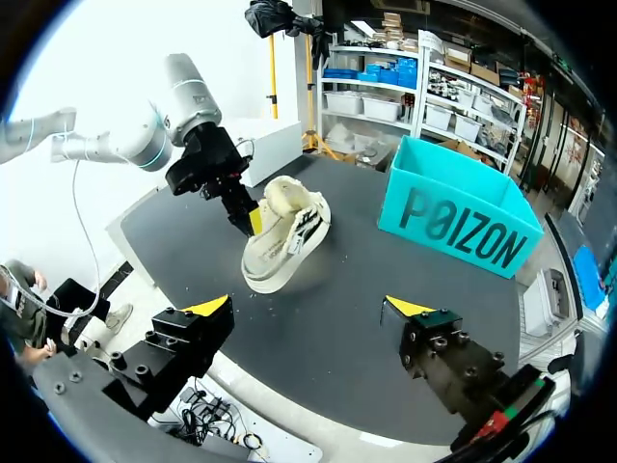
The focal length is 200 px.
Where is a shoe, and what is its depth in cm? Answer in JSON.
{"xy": [280, 241], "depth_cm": 37.4}
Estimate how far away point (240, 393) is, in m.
0.684
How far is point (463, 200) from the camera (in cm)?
29.8
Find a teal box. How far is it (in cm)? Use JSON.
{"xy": [462, 227], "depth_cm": 32.6}
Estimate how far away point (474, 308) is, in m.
0.276
